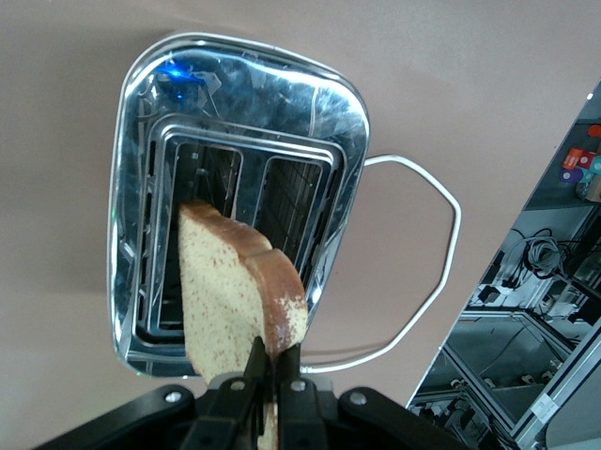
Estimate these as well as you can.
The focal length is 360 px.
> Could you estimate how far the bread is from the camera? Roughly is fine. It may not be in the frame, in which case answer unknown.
I'd estimate 18 centimetres.
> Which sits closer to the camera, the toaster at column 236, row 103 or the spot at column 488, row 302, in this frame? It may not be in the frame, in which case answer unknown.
The toaster at column 236, row 103 is nearer.
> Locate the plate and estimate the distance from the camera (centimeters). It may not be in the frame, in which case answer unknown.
unknown
